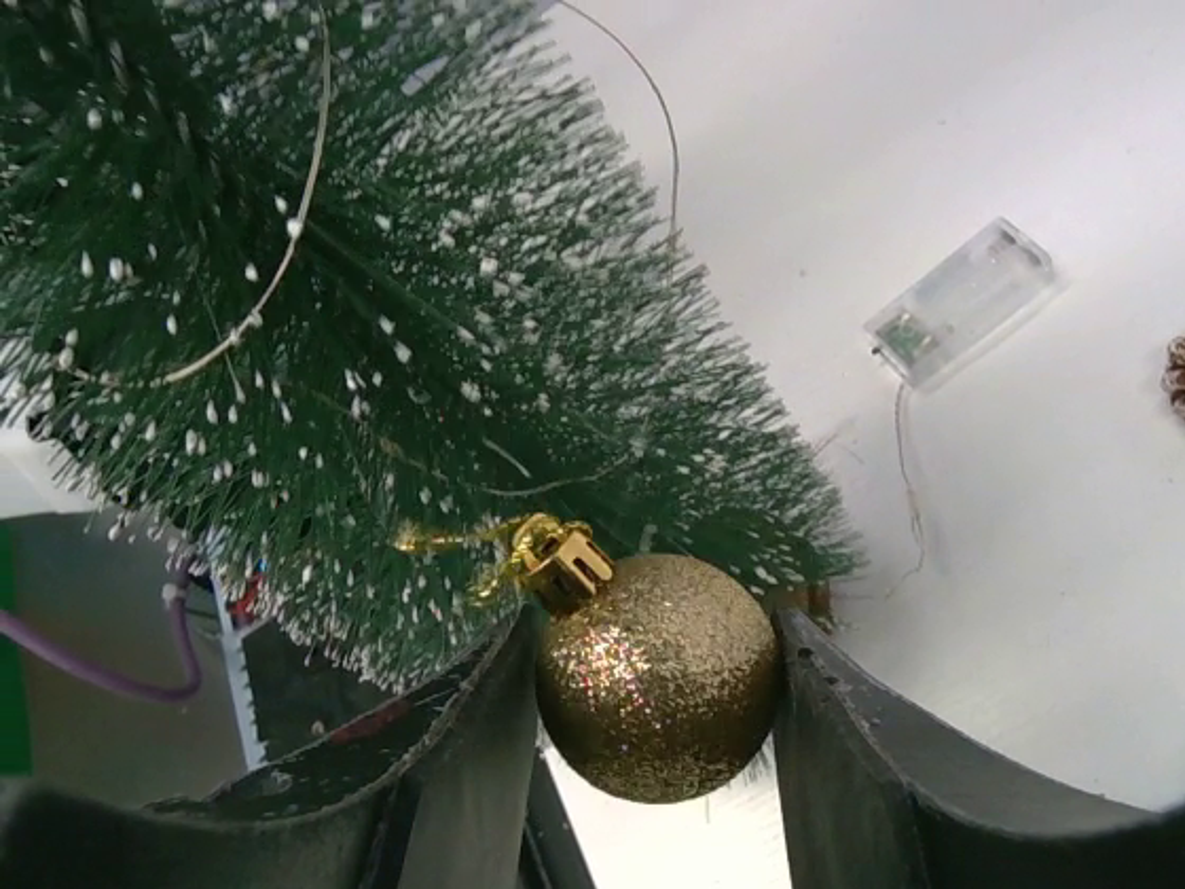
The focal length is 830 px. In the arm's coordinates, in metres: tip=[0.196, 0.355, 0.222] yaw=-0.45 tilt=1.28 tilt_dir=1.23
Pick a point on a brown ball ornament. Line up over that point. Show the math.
Brown ball ornament: at (661, 667)
Going straight down, the gripper lands at: (656, 627)
Gap right in the picture ≈ 0.008 m
Gap up in the picture ≈ -0.012 m
Picture right, in the arm's axes = (cos(yaw), sin(yaw)) = (cos(-0.45), sin(-0.45)) = (0.900, -0.435)
Picture up, in the arm's axes = (-sin(yaw), cos(yaw)) = (0.435, 0.900)
Move = gap right × picture right + gap up × picture up = 0.008 × (0.900, -0.435) + (-0.012) × (0.435, 0.900) = (0.002, -0.014) m
Goal = tip + move = (0.196, 0.355) + (0.002, -0.014) = (0.198, 0.341) m
Length of the move = √(0.002² + (-0.014)²) = 0.014 m
Lined up to begin with (within 0.02 m)? 0.014 < 0.02, so yes
